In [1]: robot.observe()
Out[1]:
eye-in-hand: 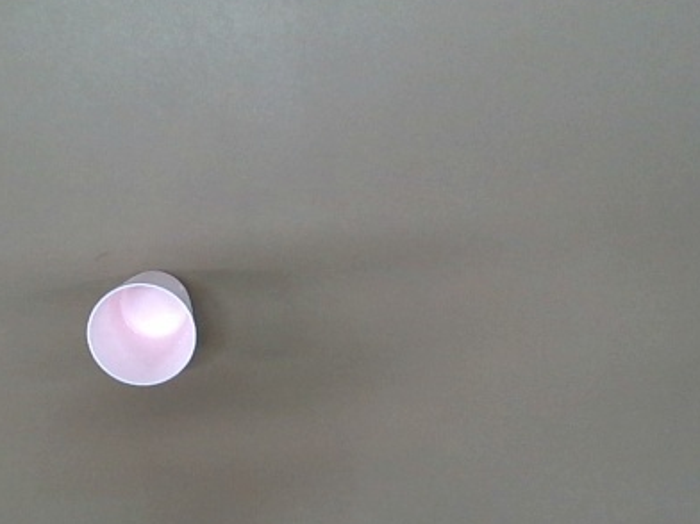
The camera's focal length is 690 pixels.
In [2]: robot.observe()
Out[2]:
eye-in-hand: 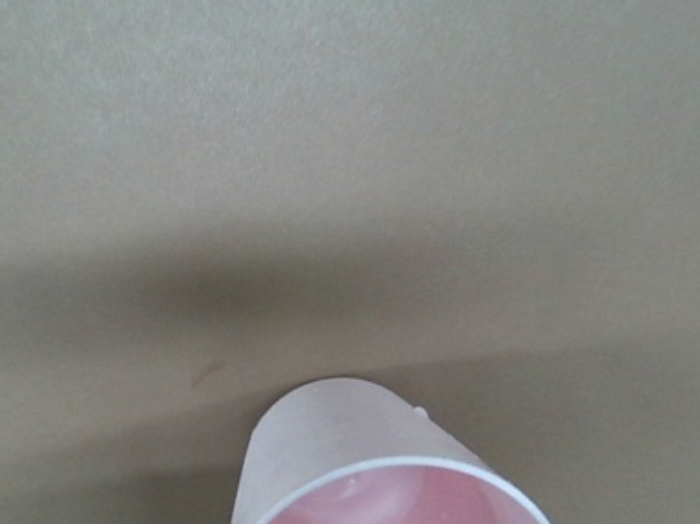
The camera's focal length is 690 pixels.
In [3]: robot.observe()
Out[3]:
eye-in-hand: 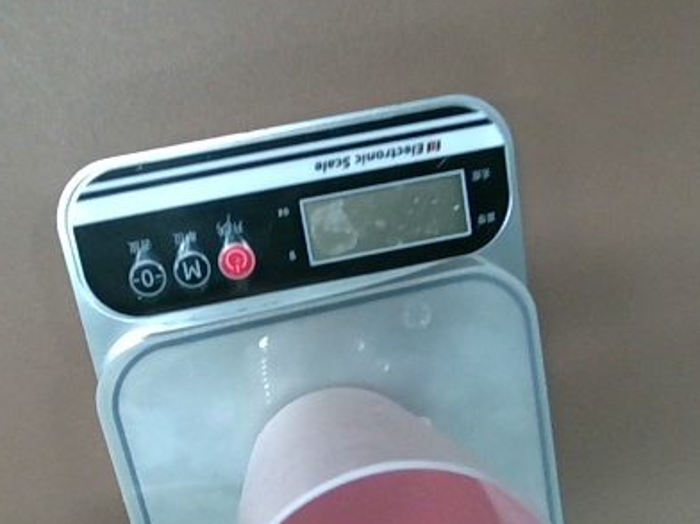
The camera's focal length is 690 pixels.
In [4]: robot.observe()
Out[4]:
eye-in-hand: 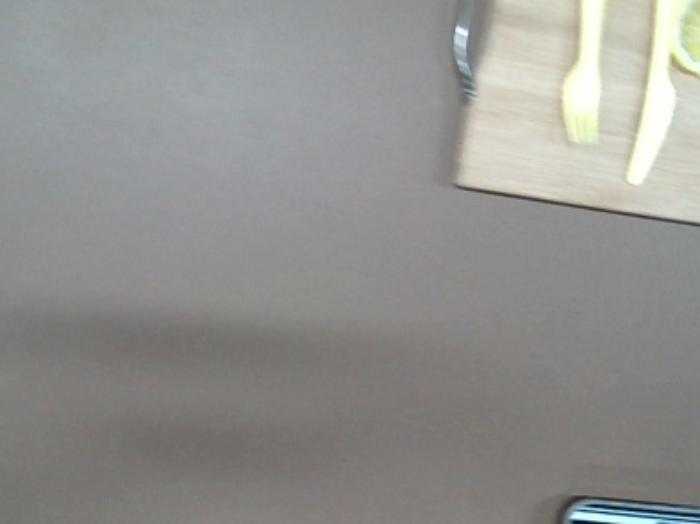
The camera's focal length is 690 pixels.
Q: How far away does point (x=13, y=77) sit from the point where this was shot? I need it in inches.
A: 18.1 inches
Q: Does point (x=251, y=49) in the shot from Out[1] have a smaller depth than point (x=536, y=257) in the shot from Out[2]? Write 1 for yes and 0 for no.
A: 0
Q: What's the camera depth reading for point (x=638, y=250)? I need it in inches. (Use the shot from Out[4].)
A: 23.1 inches
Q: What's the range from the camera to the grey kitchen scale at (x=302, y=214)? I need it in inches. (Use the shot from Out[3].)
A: 9.0 inches
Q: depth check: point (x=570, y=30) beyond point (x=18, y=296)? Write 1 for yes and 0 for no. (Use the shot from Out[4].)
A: 1
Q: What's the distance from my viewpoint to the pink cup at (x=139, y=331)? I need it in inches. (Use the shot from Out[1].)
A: 21.0 inches
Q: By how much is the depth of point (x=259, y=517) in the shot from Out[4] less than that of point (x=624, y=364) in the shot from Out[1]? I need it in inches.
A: 3.9 inches
